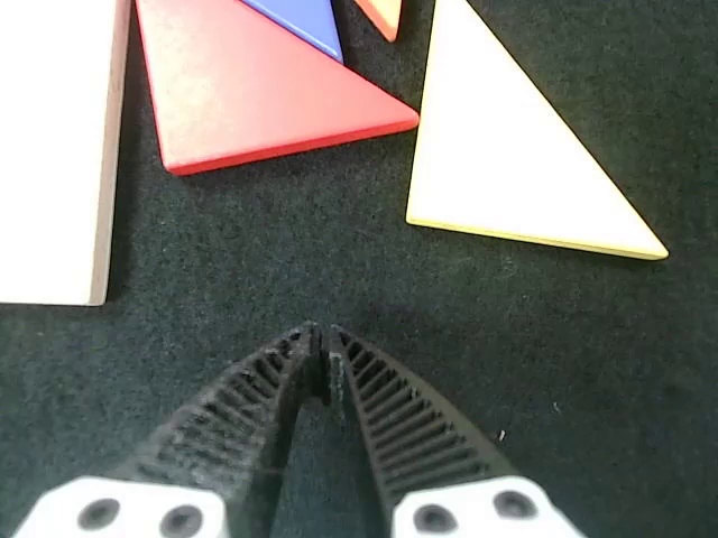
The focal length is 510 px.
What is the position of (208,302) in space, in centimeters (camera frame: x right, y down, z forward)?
(-4.0, 1.1, 14.2)

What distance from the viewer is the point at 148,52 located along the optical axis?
0.143m

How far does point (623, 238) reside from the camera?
0.139 metres

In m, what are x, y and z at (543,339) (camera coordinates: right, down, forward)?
(0.053, 0.022, 0.141)

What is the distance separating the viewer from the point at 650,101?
0.480ft

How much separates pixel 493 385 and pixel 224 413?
0.256 ft

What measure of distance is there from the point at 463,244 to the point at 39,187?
118mm

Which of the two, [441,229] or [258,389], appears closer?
[258,389]

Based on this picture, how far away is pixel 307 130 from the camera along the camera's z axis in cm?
14.1

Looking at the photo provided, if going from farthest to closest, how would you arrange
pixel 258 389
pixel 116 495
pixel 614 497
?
pixel 614 497
pixel 258 389
pixel 116 495

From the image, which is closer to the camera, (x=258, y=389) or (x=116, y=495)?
(x=116, y=495)

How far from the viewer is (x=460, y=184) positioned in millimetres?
141

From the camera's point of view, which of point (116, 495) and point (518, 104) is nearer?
point (116, 495)

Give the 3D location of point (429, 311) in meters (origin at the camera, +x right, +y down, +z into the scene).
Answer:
(0.021, 0.014, 0.141)

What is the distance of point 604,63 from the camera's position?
0.147 metres

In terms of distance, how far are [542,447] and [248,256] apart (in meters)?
0.096

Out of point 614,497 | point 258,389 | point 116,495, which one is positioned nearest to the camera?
point 116,495

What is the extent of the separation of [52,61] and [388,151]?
0.319ft

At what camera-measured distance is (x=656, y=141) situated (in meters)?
0.145

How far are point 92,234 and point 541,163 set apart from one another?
0.124m

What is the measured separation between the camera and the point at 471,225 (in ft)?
0.460

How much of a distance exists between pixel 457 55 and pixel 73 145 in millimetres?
109

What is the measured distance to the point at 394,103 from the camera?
141 mm
